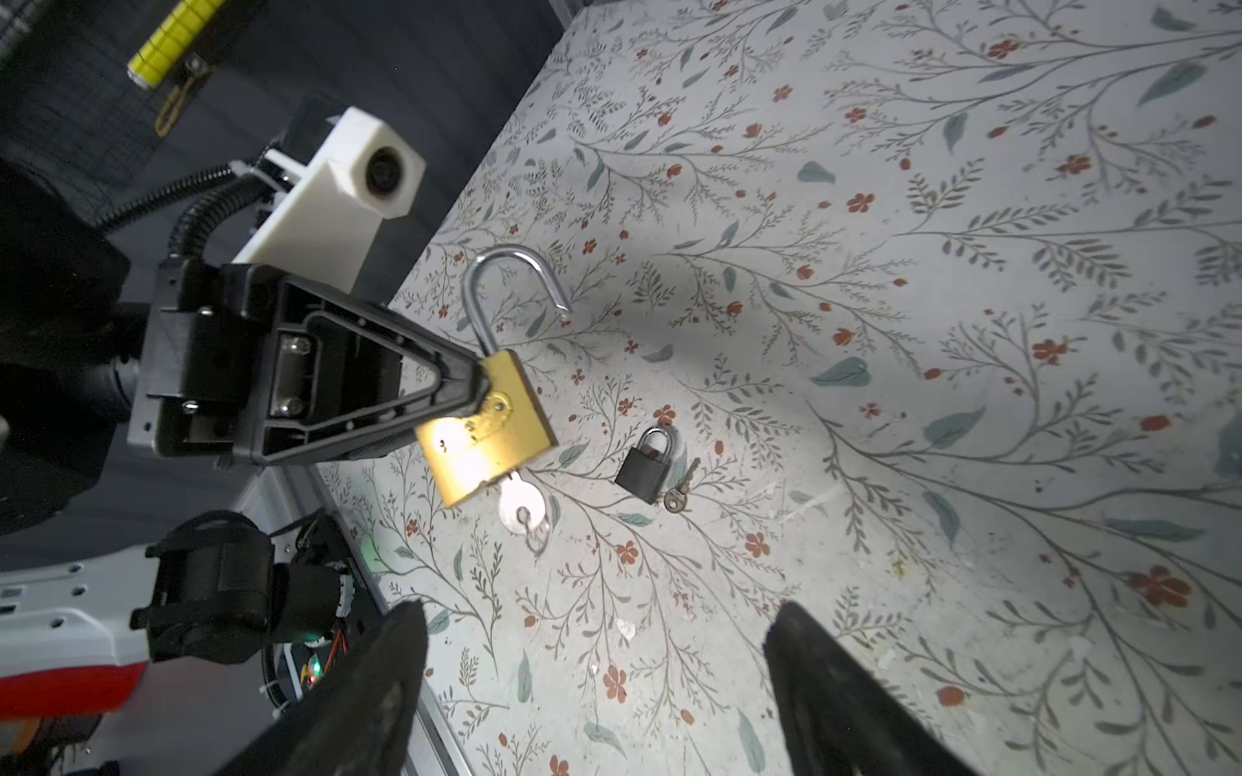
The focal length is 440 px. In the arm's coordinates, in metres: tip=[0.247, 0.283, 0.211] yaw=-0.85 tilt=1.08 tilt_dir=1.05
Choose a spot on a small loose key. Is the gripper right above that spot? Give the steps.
Small loose key: at (680, 493)
Spot straight below the gripper: (778, 637)
Offset right in the picture: about -0.047 m
Offset up in the picture: about 0.083 m
Picture right, in the arm's axes = (cos(yaw), sin(yaw)) = (cos(-0.85), sin(-0.85)) = (0.660, -0.751)
Picture up, in the arm's axes = (-sin(yaw), cos(yaw)) = (0.751, 0.660)
Move = offset right * picture right + offset up * picture up = -0.047 * (0.660, -0.751) + 0.083 * (0.751, 0.660) = (0.031, 0.090) m
Goal = tip + move = (0.247, 0.283) + (0.031, 0.090) = (0.278, 0.373) m
Length of the move = sqrt(0.031^2 + 0.090^2) = 0.095 m
Lined up (within 0.02 m)? 0.095 >= 0.02, so no
